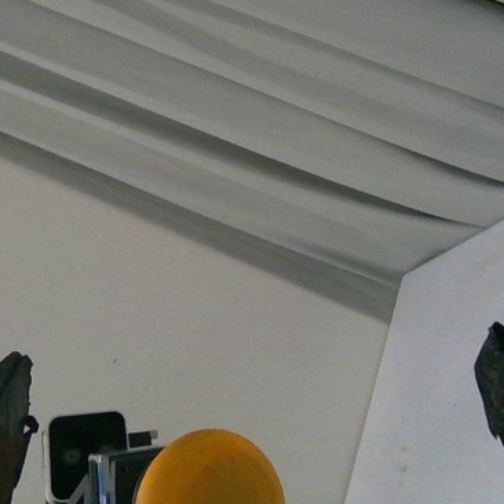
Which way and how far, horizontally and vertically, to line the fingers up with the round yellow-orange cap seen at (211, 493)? The gripper is lined up with the round yellow-orange cap seen at (211, 493) once it moves 2 mm left and 40 mm down.
